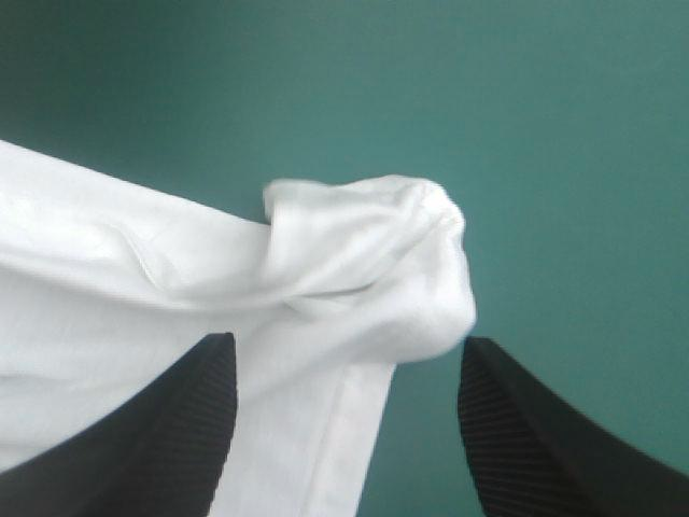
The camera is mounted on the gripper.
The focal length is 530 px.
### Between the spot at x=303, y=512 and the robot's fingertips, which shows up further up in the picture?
the robot's fingertips

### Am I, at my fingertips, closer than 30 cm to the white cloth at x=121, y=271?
yes

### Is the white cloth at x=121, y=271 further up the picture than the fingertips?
yes

